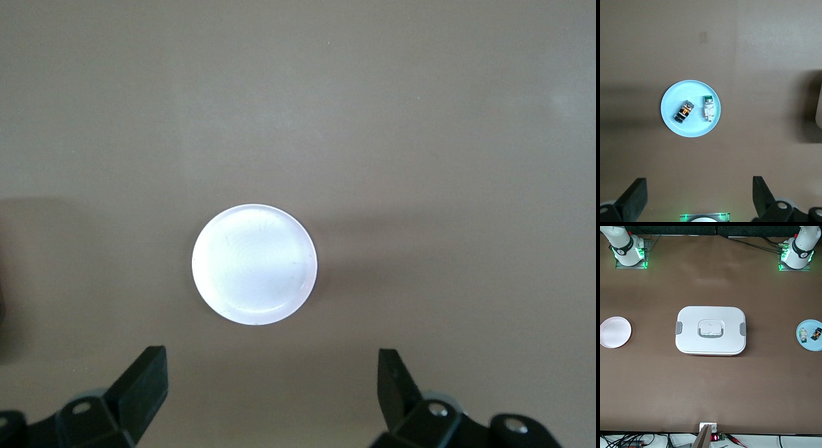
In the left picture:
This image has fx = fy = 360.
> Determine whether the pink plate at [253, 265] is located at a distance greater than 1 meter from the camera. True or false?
false
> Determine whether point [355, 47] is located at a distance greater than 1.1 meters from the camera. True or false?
false
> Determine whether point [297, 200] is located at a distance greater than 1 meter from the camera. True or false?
false
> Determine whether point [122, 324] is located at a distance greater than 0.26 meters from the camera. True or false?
true
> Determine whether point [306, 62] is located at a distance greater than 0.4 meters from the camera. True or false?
true
